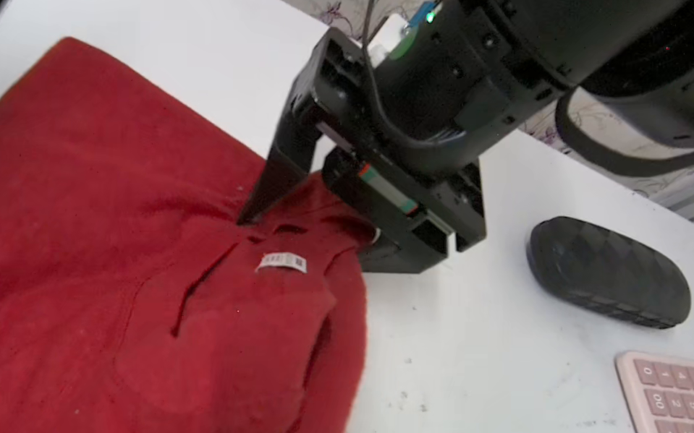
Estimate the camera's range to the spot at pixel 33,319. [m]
around 0.179 metres
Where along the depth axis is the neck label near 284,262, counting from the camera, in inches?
around 9.0 inches
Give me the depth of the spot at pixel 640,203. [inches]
around 23.9 inches
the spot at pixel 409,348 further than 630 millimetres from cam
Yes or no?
no
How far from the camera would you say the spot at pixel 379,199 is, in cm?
around 22.5 centimetres
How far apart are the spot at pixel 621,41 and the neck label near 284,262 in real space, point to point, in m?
around 0.138 metres
